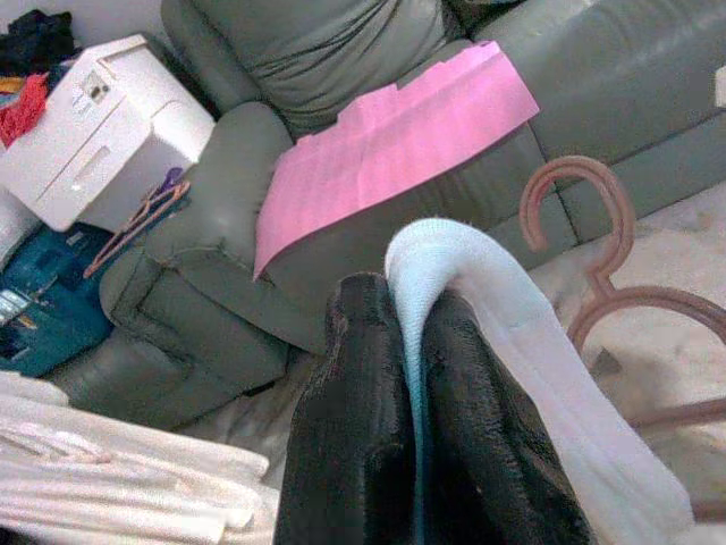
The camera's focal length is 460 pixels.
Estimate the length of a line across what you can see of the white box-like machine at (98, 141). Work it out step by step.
Actual span ≈ 50.0 cm
Edge pixels: (25, 205), (175, 76)
Apparent span = √((175 - 25)² + (205 - 76)²) = 198 px
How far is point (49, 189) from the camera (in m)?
1.01
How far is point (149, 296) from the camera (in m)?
1.02
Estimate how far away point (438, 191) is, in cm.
75.3
